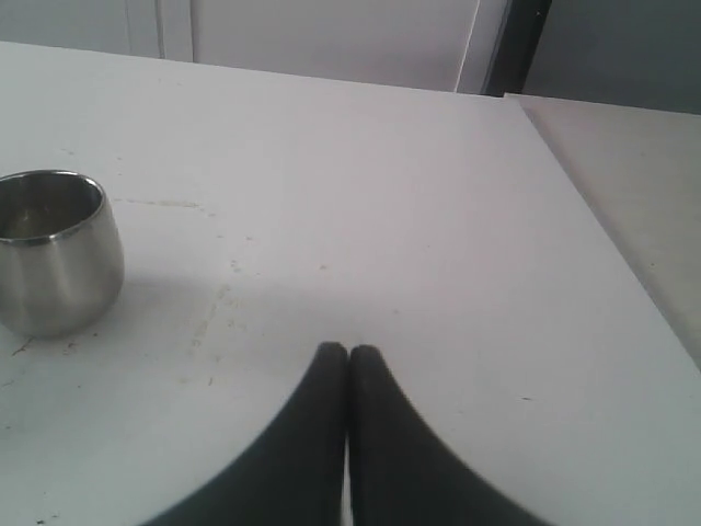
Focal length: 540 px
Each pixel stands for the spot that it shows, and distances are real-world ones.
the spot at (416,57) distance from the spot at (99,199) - 65.1cm.
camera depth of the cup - 28.7cm.
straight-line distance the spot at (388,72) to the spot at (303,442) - 84.8cm.
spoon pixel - No spoon visible.
